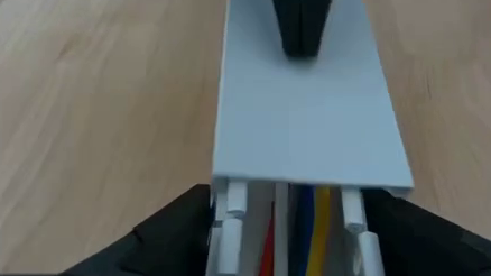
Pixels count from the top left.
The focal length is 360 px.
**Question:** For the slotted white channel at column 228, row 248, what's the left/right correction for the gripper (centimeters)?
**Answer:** 1.6 left

